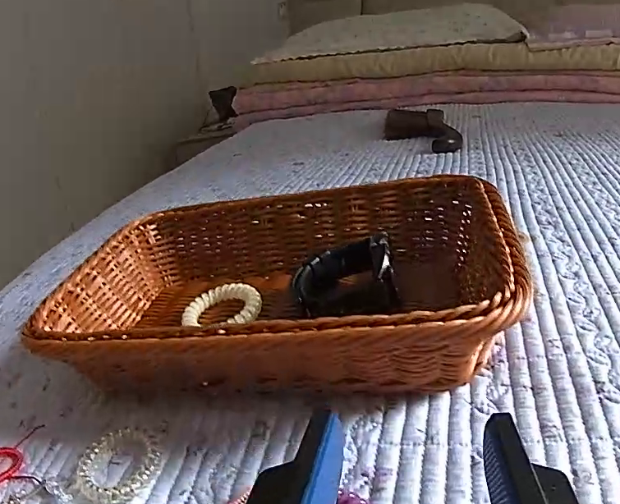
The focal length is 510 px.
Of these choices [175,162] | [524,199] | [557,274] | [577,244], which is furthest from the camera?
[175,162]

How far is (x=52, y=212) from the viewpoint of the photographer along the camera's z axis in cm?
138.7

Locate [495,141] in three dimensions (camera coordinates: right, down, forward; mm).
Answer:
(281, -176, 732)

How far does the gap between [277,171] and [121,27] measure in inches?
51.61

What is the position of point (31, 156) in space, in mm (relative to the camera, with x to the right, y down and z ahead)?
(-828, -289, 1303)

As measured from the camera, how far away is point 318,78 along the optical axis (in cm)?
123.0

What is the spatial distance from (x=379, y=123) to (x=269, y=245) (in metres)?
0.674

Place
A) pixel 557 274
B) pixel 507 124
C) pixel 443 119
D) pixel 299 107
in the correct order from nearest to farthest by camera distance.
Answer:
pixel 557 274
pixel 507 124
pixel 443 119
pixel 299 107

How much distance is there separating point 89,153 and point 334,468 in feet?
5.414

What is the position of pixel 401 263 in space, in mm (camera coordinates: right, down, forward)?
(66, 8, 363)

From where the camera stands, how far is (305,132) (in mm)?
1010

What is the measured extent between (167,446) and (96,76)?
1.612m

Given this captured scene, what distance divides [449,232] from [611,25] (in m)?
1.067

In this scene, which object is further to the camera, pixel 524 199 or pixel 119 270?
pixel 524 199

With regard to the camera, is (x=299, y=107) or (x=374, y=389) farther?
(x=299, y=107)

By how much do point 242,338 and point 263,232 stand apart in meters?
0.180

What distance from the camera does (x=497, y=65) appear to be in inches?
42.63

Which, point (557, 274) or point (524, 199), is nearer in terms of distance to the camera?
point (557, 274)

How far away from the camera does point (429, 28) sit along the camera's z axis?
1179mm

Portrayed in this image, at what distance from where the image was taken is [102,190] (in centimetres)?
158.9

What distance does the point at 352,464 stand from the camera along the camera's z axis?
8.47 inches

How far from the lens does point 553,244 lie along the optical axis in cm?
37.5

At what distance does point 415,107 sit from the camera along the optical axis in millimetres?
1126
